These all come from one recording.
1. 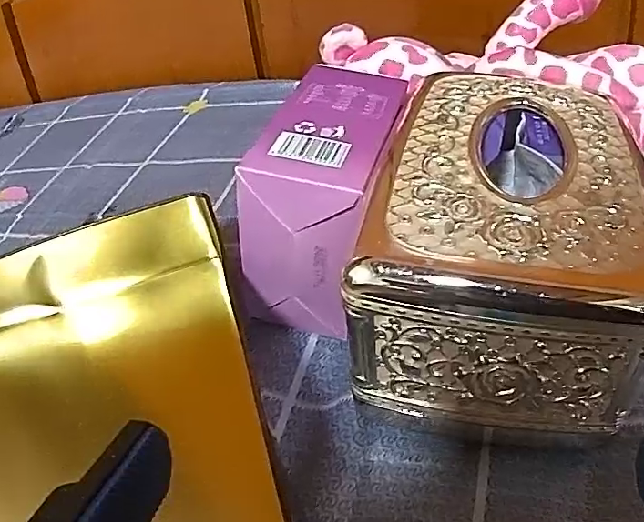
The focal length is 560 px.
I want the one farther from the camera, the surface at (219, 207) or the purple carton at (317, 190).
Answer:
The surface at (219, 207).
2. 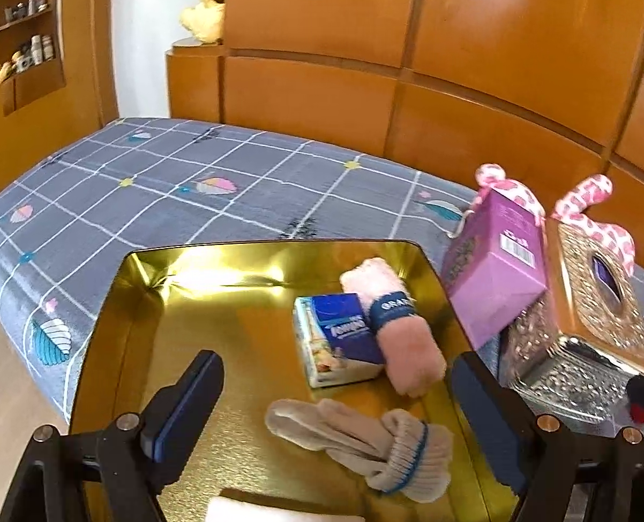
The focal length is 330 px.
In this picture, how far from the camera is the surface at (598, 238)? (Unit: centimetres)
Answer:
25.7 centimeters.
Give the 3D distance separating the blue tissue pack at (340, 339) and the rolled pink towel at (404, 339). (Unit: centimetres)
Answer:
4.7 centimeters.
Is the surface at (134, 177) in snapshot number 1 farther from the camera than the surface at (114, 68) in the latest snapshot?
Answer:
Nope.
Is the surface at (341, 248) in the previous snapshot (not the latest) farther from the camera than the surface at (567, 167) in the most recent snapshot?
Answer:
Nope.
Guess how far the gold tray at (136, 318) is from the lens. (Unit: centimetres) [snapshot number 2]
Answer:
26.9 centimeters.
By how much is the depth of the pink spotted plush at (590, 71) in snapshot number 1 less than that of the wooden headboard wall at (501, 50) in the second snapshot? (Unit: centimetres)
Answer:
10.0 centimeters.
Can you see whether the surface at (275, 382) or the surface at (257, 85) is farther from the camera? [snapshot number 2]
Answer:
The surface at (257, 85).
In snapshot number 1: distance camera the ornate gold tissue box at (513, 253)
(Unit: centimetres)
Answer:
17.6 centimeters.
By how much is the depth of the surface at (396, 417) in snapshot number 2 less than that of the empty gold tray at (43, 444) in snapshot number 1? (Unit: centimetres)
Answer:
8.7 centimeters.
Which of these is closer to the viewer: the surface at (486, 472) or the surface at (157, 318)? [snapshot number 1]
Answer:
The surface at (486, 472).
